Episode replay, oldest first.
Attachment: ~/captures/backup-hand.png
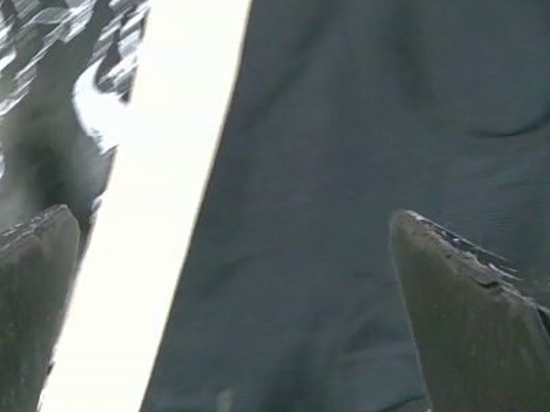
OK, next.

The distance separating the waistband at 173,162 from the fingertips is 8 cm.
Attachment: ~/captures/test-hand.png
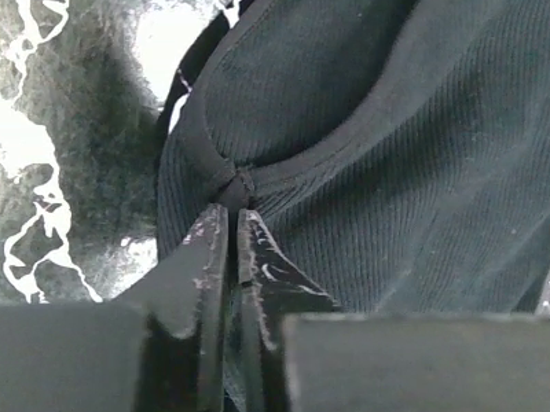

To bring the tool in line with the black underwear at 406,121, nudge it right.
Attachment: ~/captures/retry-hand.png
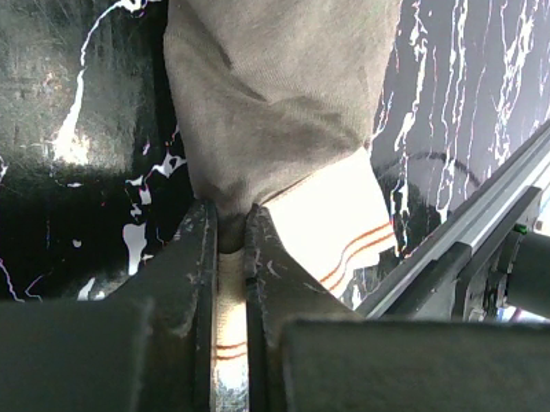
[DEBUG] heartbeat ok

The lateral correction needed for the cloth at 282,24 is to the right.
